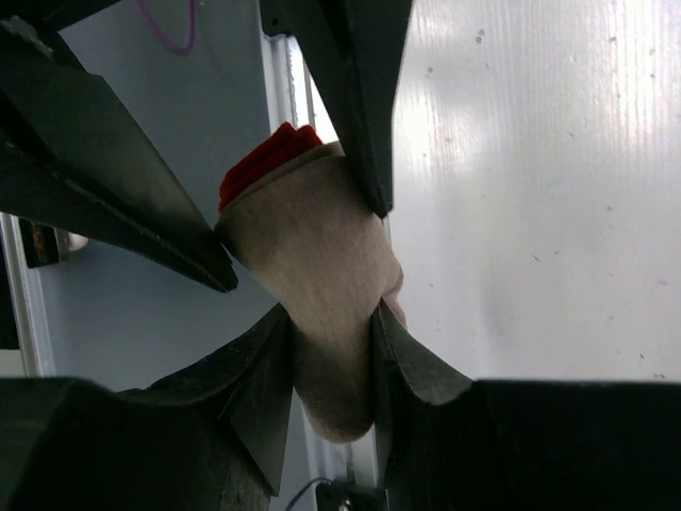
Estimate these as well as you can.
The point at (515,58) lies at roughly 29.0 cm from the camera.
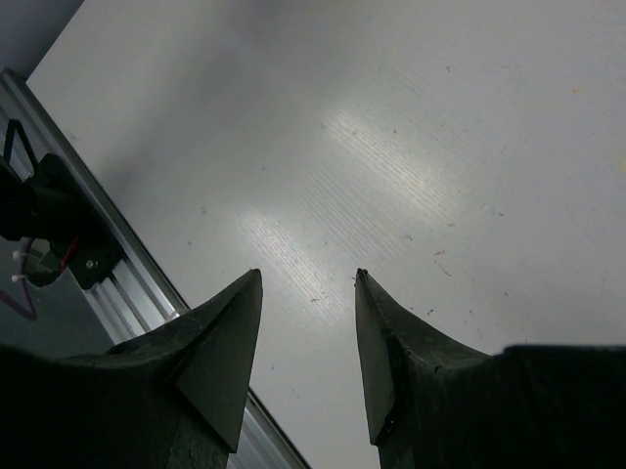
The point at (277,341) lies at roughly 38.0 cm from the camera.
